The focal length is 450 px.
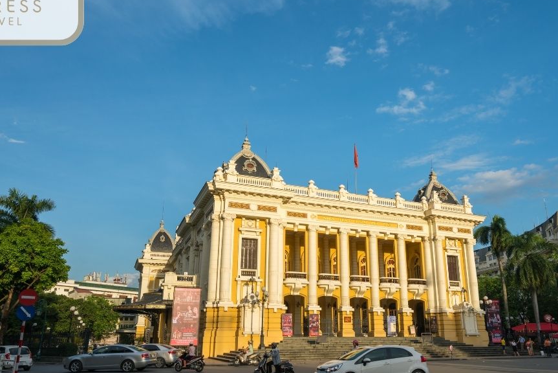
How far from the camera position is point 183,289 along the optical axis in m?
31.1

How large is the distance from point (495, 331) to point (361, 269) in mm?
12645

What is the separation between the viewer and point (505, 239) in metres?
41.8

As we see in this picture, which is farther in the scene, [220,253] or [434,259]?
[434,259]

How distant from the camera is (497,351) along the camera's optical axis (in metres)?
35.1

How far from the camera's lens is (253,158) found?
125ft

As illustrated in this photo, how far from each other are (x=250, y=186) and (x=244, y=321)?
32.5 feet

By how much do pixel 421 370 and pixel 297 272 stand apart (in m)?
22.4

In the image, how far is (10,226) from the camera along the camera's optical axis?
120 feet

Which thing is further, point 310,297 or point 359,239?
point 359,239

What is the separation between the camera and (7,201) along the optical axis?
39.7m

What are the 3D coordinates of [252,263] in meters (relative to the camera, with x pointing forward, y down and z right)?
(34.00, 5.78, -1.93)

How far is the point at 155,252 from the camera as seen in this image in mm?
62418

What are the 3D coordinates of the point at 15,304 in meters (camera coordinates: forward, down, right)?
(39.11, 9.82, -21.72)

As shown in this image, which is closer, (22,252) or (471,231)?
(22,252)

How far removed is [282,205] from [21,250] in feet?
65.1

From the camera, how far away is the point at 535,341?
4264 centimetres

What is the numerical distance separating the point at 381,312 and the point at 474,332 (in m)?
8.43

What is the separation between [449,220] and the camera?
40.8 meters

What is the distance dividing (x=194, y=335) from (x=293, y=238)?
12.9 meters

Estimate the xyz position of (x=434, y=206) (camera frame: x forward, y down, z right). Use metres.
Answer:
(40.39, 1.89, 14.27)
